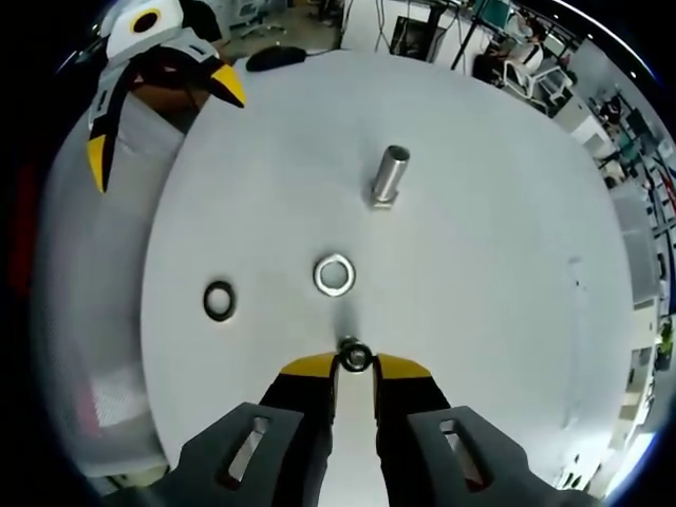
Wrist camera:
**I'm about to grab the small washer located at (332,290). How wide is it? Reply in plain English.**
The width of the small washer located at (332,290) is 3.4 cm.

